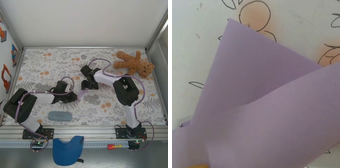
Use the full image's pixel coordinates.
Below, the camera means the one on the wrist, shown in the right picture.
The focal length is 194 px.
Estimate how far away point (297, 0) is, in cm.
7.1
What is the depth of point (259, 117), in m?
0.081
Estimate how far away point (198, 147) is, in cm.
9.2
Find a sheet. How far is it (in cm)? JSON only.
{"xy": [286, 129], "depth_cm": 7.9}
